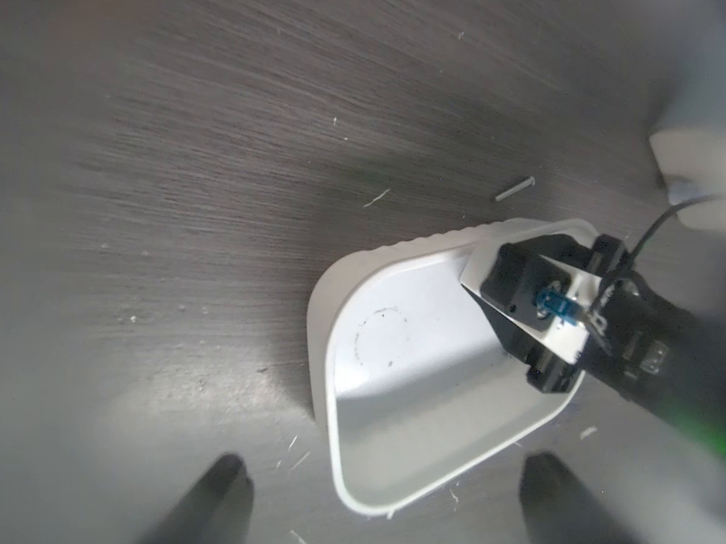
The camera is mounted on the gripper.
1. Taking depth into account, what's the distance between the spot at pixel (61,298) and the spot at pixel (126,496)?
Approx. 0.120 meters.
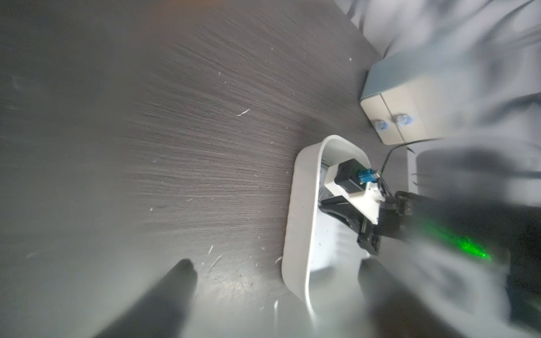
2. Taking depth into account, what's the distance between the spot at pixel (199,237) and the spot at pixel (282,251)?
Approx. 0.134 meters.
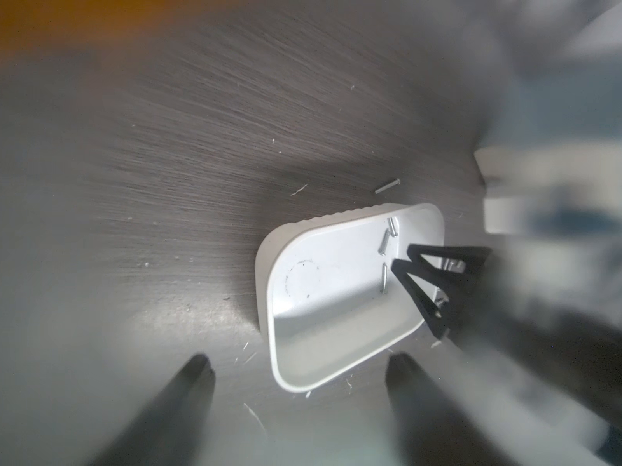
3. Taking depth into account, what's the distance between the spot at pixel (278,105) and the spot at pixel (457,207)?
Approx. 0.356 meters.
